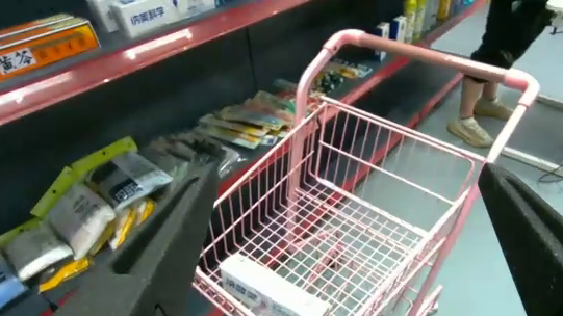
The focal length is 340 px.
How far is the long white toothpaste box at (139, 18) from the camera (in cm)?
63.5
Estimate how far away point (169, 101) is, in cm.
103.8
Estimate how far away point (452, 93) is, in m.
2.195
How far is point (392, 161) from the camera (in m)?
1.732
